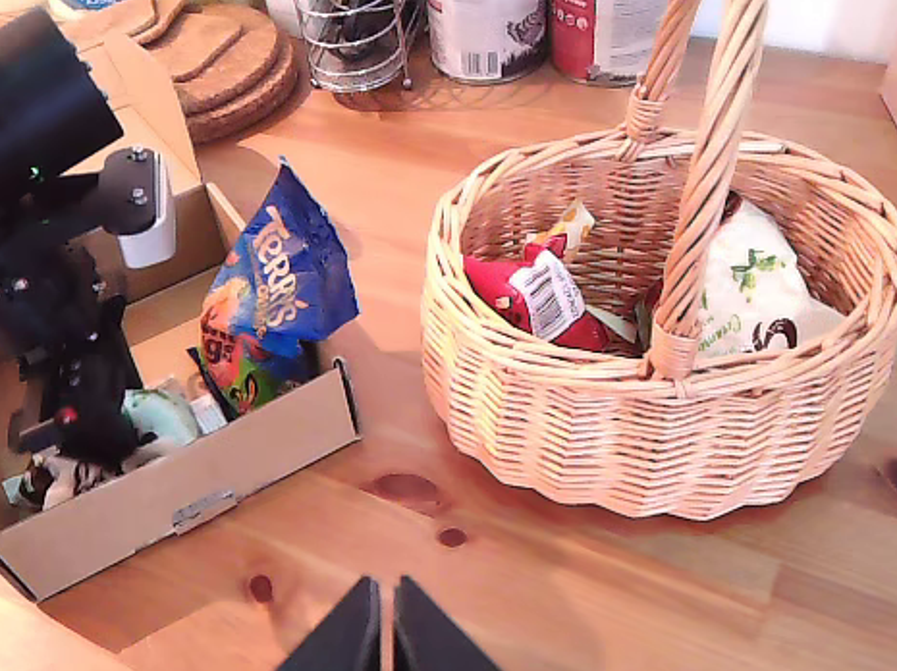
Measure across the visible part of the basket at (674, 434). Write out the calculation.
Physical size ≈ 22.0 cm
Edge pixels: (493, 473), (816, 152)
Size in pixels = √((816 - 493)² + (473 - 152)²) = 455 px
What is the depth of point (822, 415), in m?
0.363
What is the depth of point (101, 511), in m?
0.433
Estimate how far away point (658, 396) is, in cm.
35.0
